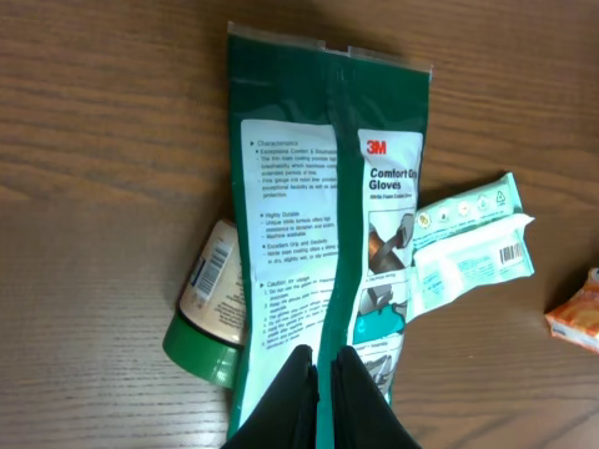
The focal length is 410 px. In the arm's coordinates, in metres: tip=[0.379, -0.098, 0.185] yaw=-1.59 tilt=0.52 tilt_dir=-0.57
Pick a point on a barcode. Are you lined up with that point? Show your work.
Barcode: pixel (210, 275)
Going straight down, the gripper lands at: (255, 290)
Gap right in the image: about -0.020 m
Gap up in the image: about 0.004 m
Image right, in the arm's axes = (cos(yaw), sin(yaw)) = (cos(-1.59), sin(-1.59)) = (-0.019, -1.000)
Image up, in the arm's axes = (-sin(yaw), cos(yaw)) = (1.000, -0.019)
Move = gap right * image right + gap up * image up = -0.020 * (-0.019, -1.000) + 0.004 * (1.000, -0.019) = (0.004, 0.020) m
New position = tip + move = (0.379, -0.098) + (0.004, 0.020) = (0.383, -0.078) m
Distance to move = sqrt(0.004^2 + 0.020^2) = 0.02040 m
Lined up (within 0.02 m)? 0.02040 >= 0.02, so no
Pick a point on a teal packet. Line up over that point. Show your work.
Teal packet: pixel (471, 248)
Going straight down, the gripper lands at: (255, 290)
Gap right in the image: about 0.169 m
Gap up in the image: about 0.012 m
Image right, in the arm's axes = (cos(yaw), sin(yaw)) = (cos(-1.59), sin(-1.59)) = (-0.019, -1.000)
Image up, in the arm's axes = (-sin(yaw), cos(yaw)) = (1.000, -0.019)
Move = gap right * image right + gap up * image up = 0.169 * (-0.019, -1.000) + 0.012 * (1.000, -0.019) = (0.009, -0.169) m
New position = tip + move = (0.379, -0.098) + (0.009, -0.169) = (0.388, -0.267) m
Distance to move = sqrt(0.009^2 + (-0.169)^2) = 0.169 m
Lined up before moving (within 0.02 m)? 0.169 >= 0.02, so no
